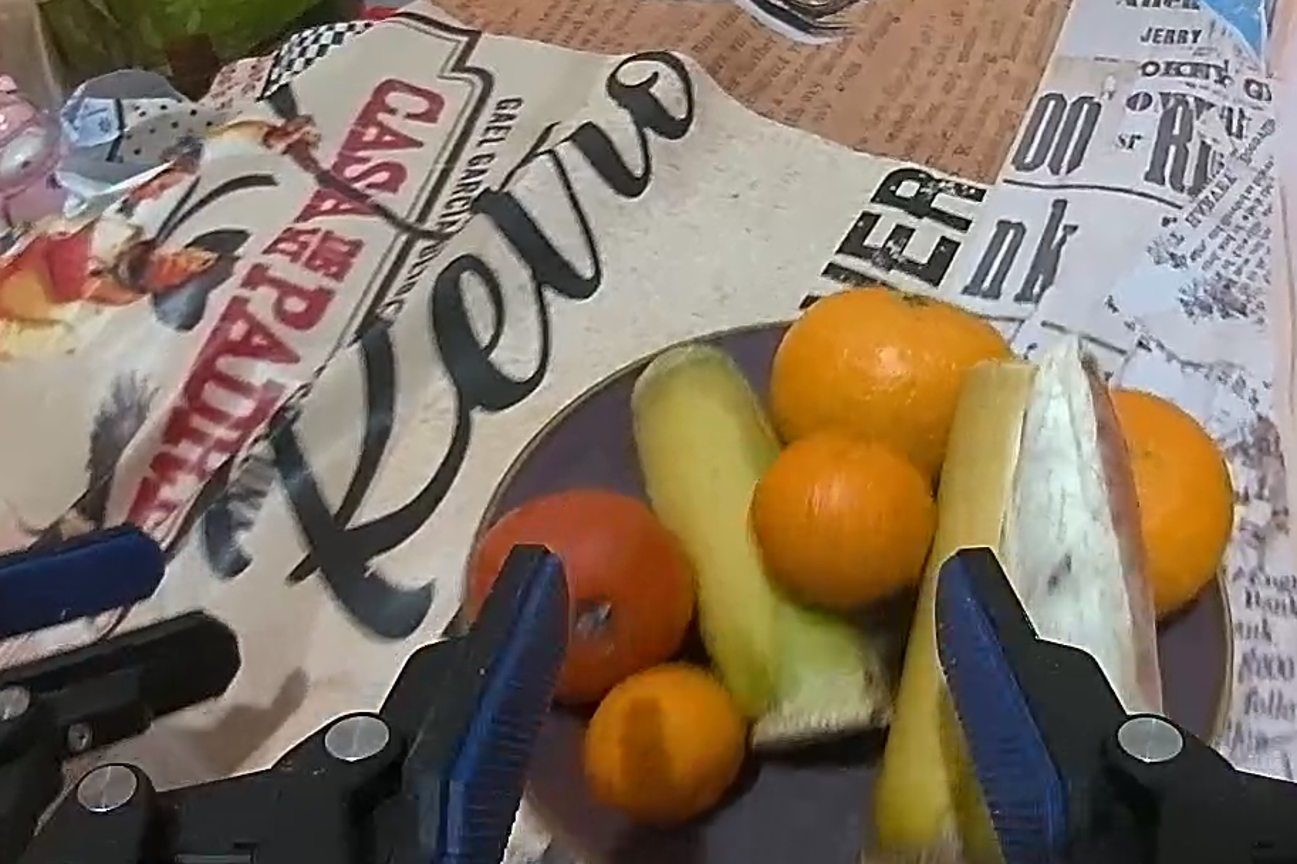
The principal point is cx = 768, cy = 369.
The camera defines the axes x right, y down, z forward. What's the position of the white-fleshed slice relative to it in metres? (0.055, 0.023, 0.139)
